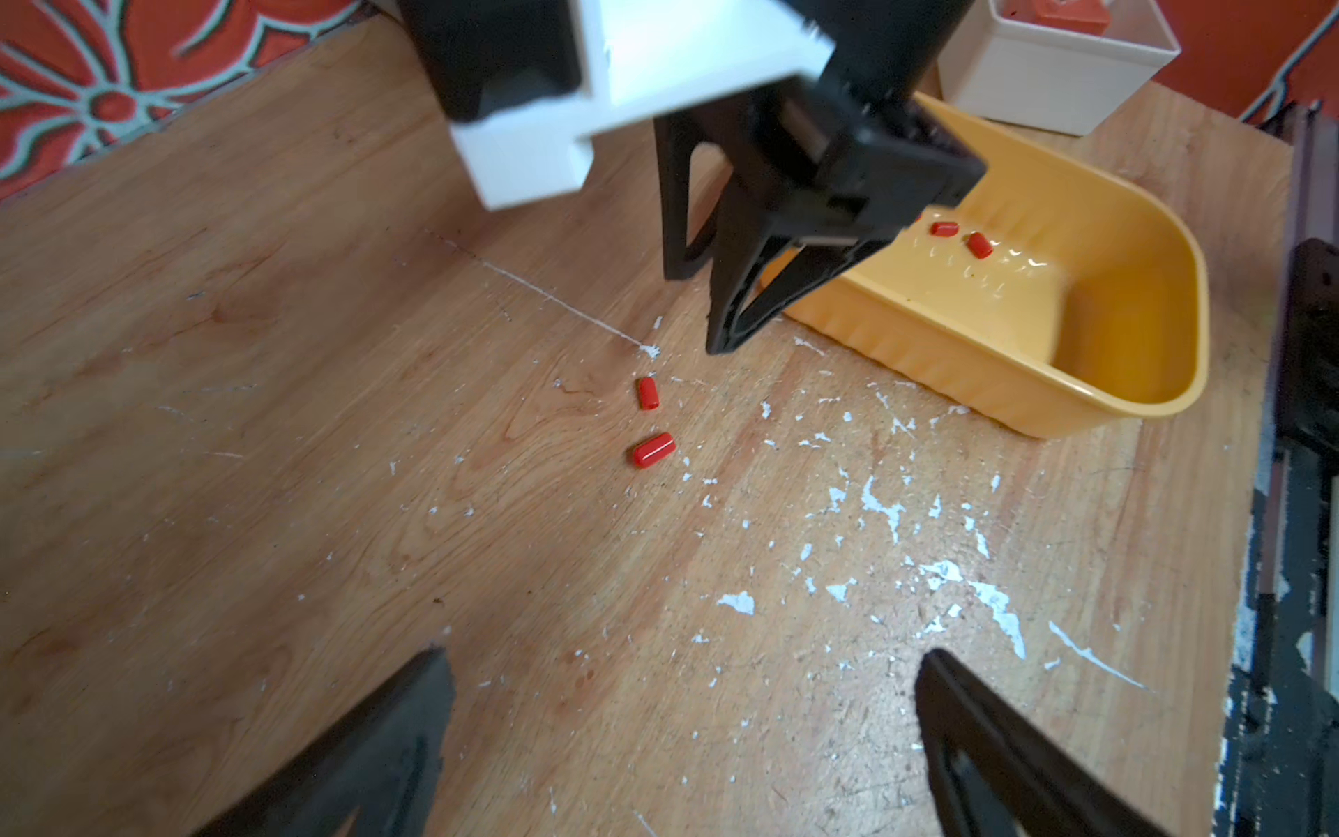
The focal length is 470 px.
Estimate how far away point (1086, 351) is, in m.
0.313
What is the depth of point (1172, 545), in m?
0.269
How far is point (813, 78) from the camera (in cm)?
12.0
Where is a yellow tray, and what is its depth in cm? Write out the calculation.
Location: (1057, 333)
Opposite edges: (967, 405), (1085, 165)
Size in the image = √((1085 - 967)² + (405 - 165)²) = 267 px
True size ≈ 16.9 cm
Depth = focal length × true size / size in the image = 470 × 16.9 / 267 = 29.7 cm
